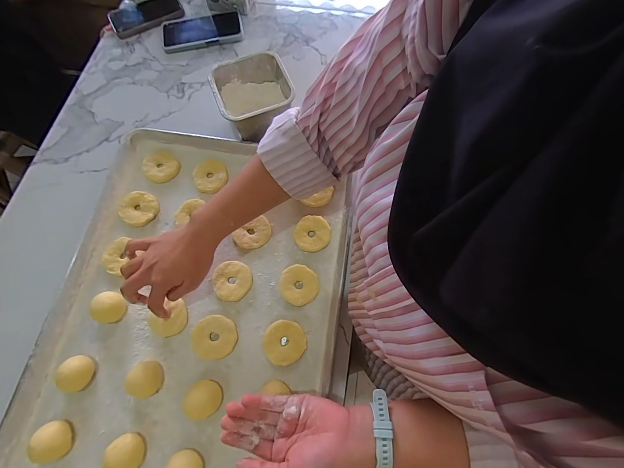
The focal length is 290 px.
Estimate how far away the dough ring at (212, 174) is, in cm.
48.4
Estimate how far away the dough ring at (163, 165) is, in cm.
49.4
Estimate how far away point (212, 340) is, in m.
0.403
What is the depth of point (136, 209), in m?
0.465
